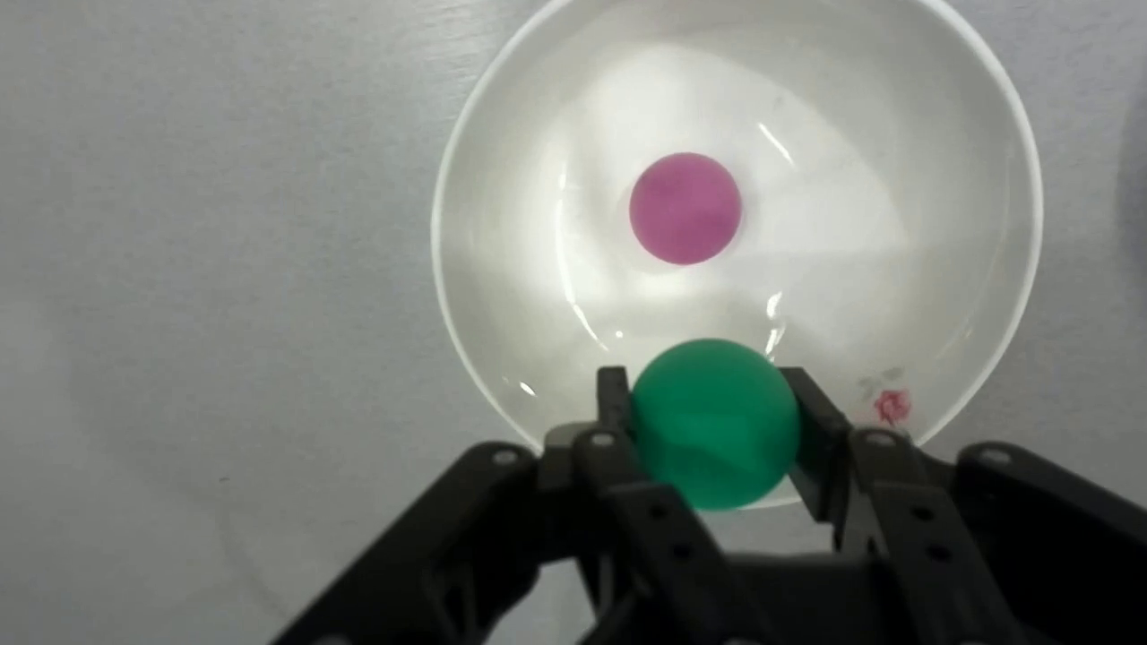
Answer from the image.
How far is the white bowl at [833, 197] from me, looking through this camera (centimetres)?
24.0 cm
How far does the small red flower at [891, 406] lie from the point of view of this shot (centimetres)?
22.1 cm
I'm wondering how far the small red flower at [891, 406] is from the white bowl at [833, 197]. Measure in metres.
0.077 m
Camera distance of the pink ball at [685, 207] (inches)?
8.9 in
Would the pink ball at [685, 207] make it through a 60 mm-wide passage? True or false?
true
